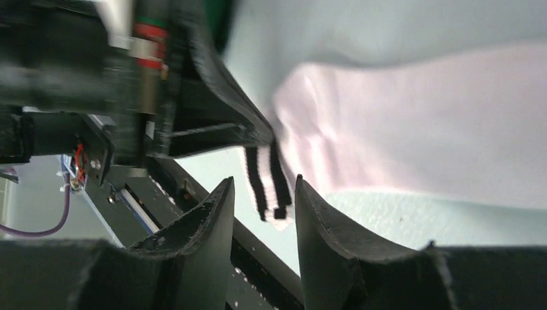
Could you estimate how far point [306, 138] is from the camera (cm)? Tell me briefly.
In camera coordinates, point [306, 138] has a depth of 22.9 cm.
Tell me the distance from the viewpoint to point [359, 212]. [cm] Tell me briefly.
From the viewpoint of this photo, point [359, 212] is 20.9 cm away.
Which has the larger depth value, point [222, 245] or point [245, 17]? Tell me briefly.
From the camera's viewpoint, the farther of point [222, 245] and point [245, 17] is point [245, 17].
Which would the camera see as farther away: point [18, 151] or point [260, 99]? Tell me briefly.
Comparing point [18, 151] with point [260, 99], the object at greater depth is point [18, 151].
